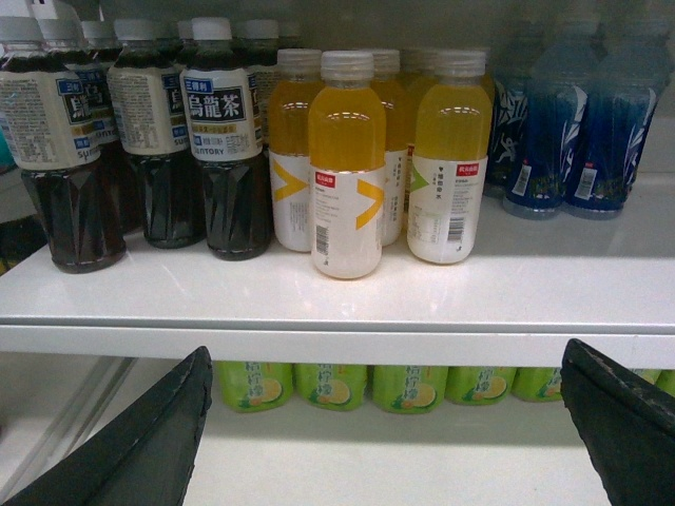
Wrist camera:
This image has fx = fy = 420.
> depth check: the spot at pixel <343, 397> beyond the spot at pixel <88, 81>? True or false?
true
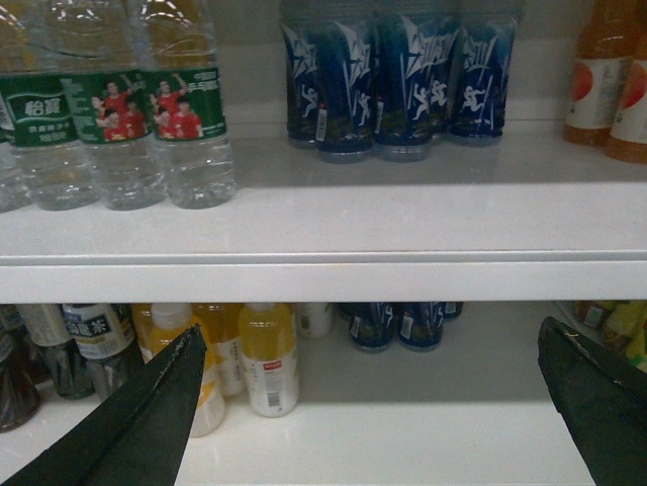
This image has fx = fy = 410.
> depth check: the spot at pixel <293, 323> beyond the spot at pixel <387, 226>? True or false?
true
